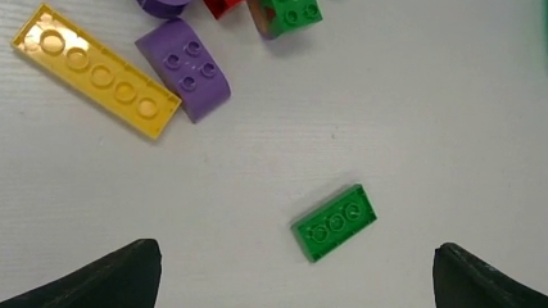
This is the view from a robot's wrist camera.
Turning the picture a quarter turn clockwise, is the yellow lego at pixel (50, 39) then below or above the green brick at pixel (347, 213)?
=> above
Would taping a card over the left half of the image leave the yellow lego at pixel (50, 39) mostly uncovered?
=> no
